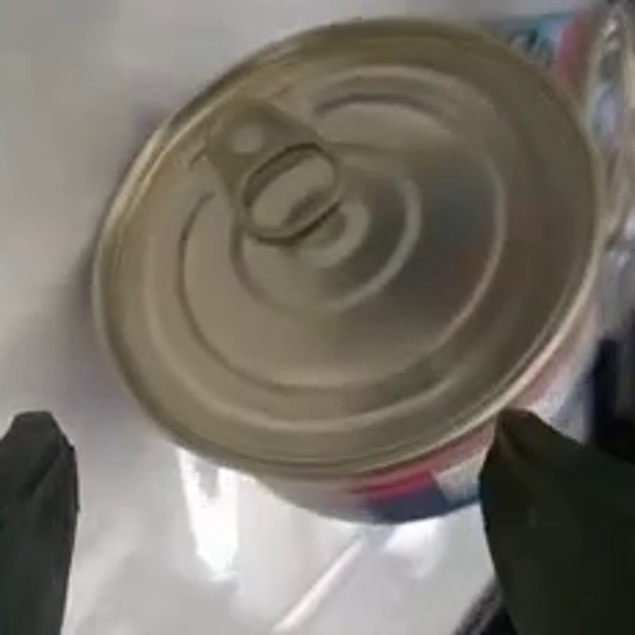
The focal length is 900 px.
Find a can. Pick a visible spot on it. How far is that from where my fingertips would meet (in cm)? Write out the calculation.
Where the fingertips would meet: at (275, 460), depth ≈ 11.0 cm
Can: at (346, 255), depth ≈ 14.3 cm
Forward = object depth - fingertip depth = 14.3 - 11.0 = 3.3 cm
Right of the fingertips ≈ 1.4 cm
Down from the fingertips ≈ -2.7 cm
Total distance = sqrt(forward^2 + right^2 + down^2) = sqrt(3.3^2 + 1.4^2 + (-2.7)^2) = 4.5 cm
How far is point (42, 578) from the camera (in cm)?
8.9
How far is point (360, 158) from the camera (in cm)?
14.6
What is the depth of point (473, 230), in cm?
13.5
